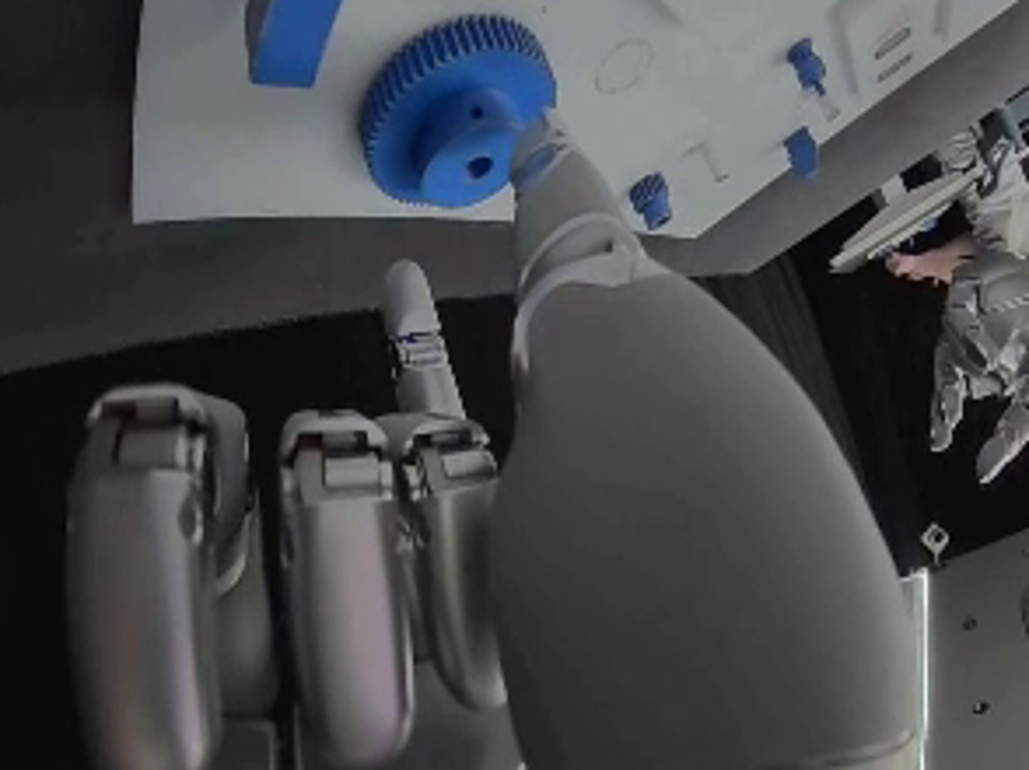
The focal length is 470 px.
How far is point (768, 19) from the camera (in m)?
0.15
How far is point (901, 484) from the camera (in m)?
2.24
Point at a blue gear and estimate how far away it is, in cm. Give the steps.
Location: (442, 120)
Opposite edges: (400, 197), (509, 18)
Apparent size = √((509 - 400)² + (197 - 18)²) = 210 px
Real size ≈ 5.3 cm
Distance = focal length × real size / apparent size = 470 × 5.3 / 210 = 11.9 cm
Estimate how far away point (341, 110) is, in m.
0.12
